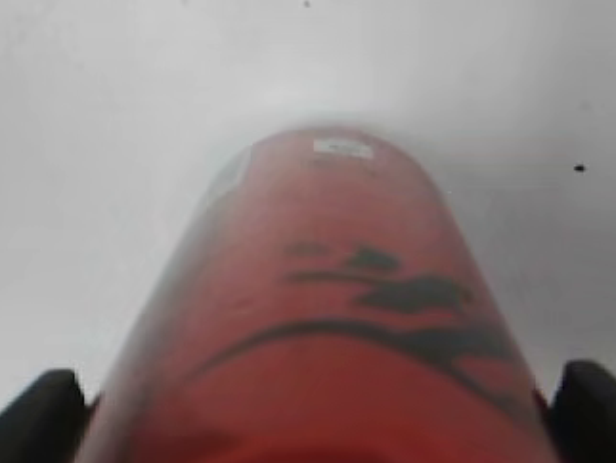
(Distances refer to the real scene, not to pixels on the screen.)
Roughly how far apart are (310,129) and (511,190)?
0.154 feet

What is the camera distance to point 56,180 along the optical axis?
21.5 centimetres

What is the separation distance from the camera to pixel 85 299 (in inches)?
8.80

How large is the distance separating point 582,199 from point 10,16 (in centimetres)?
13.1

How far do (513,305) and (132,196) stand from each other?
0.300 ft

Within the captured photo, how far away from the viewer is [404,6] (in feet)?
0.649

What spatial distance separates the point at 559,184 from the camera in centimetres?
20.8

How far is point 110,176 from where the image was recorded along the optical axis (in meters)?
0.214

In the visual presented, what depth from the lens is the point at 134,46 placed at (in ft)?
0.670

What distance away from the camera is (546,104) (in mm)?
202

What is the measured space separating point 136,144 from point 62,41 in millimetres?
27

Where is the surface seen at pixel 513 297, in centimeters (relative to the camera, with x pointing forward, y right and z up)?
(21.7, 4.8, -1.5)

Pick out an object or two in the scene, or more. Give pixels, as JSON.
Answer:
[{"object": "cola", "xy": [330, 333]}]

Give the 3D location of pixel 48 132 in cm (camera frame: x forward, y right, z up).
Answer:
(21.2, -5.8, 2.2)

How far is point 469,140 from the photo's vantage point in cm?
20.6
